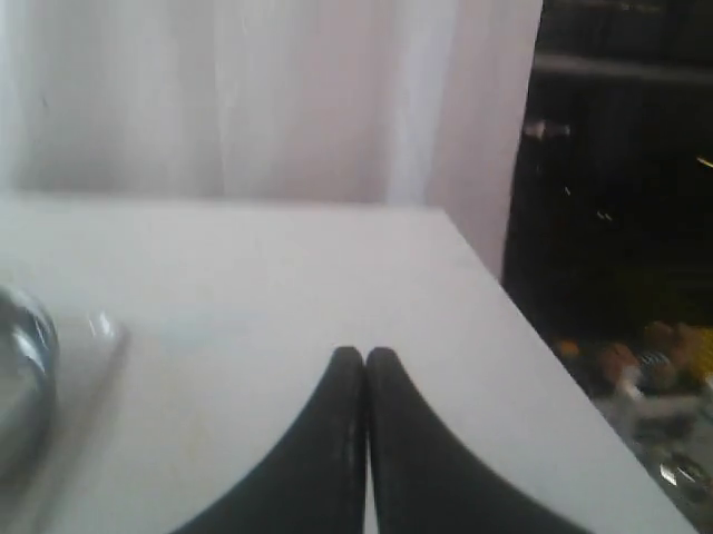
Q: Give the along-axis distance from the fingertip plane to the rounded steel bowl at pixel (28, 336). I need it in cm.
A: 25.2
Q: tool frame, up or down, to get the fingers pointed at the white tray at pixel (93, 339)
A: down
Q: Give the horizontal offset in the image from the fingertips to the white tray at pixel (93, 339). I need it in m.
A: left: 0.214
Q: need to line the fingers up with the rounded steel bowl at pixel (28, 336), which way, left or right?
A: left
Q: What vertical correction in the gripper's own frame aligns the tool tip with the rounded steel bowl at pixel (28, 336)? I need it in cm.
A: down: 12.7
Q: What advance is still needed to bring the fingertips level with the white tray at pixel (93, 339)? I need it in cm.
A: 30.2
